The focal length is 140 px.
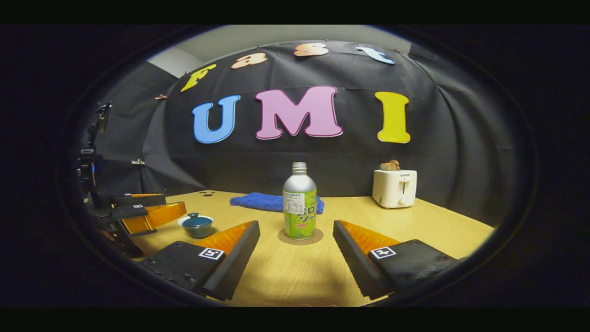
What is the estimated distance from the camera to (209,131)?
52.9 cm

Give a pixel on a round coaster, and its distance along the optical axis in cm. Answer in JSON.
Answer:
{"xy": [301, 241], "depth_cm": 25.4}

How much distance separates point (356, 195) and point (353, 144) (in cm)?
25.8

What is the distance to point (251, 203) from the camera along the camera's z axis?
0.469 m

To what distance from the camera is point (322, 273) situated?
0.151 m

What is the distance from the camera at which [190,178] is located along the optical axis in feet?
2.138

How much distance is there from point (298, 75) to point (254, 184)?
0.613m

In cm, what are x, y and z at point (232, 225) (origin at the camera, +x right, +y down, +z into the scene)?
(-16.5, 14.3, 31.4)

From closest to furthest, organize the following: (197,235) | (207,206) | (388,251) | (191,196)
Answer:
(388,251), (197,235), (207,206), (191,196)

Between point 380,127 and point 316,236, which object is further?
point 380,127

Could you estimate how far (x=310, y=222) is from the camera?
0.859 feet

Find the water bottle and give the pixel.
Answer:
(299, 203)

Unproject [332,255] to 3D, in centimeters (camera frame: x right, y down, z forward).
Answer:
(6.5, 15.6, 19.9)

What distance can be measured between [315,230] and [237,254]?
0.858 ft

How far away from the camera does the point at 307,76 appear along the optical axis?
44.6 cm

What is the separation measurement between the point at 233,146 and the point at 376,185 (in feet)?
2.128

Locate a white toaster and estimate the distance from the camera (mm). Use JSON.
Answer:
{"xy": [394, 187], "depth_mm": 378}

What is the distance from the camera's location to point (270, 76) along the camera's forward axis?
0.458 metres

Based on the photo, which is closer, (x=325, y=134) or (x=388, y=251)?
(x=388, y=251)

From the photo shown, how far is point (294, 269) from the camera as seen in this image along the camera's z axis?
0.539 ft

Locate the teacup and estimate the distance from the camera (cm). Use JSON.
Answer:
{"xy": [197, 226], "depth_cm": 20.4}
